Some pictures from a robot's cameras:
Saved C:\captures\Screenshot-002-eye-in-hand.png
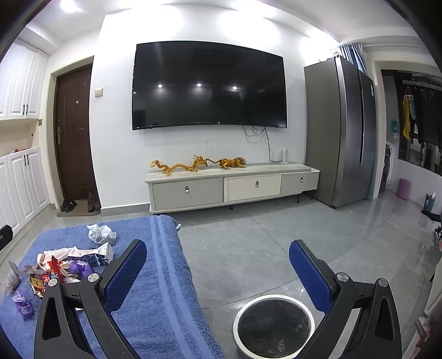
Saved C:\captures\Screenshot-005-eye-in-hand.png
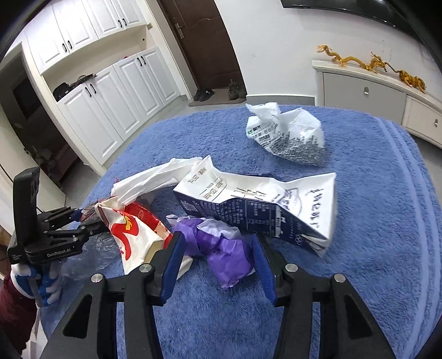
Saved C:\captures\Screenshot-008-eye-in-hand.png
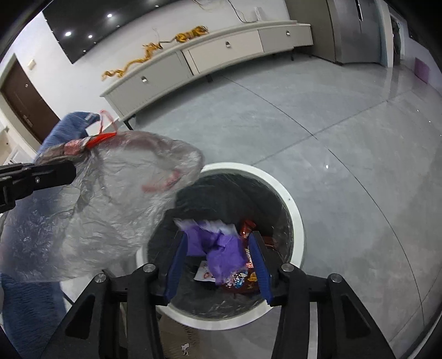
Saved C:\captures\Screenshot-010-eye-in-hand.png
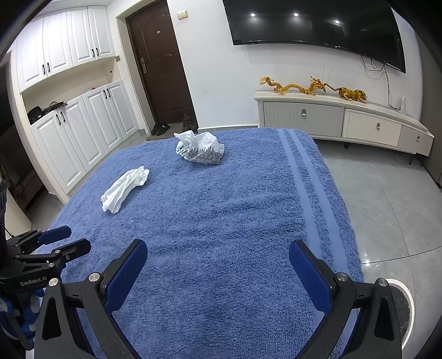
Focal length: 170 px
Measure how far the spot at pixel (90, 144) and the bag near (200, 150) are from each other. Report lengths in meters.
1.88m
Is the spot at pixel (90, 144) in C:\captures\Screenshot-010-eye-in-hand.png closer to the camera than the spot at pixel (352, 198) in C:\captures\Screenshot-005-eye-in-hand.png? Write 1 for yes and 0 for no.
0
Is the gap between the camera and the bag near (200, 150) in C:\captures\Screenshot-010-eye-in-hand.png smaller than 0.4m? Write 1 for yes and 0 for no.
1
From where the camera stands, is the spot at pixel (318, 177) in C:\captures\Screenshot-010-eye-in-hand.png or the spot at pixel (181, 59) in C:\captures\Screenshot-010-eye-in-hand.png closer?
The spot at pixel (318, 177) in C:\captures\Screenshot-010-eye-in-hand.png
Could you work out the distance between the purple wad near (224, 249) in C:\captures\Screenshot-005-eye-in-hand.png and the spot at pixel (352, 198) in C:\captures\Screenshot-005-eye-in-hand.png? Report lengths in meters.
0.12m
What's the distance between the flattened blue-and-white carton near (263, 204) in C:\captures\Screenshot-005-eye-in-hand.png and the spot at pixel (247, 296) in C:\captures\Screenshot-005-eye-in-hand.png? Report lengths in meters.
0.07m
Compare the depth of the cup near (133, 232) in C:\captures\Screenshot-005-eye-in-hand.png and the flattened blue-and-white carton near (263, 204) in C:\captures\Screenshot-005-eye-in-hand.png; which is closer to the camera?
The flattened blue-and-white carton
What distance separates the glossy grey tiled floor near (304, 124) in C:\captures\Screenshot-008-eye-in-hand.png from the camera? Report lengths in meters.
0.63m
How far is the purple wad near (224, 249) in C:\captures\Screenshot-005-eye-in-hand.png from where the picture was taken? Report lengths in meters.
0.11m
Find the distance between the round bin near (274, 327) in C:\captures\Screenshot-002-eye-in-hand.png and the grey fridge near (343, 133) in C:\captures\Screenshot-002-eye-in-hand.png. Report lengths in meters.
1.77m
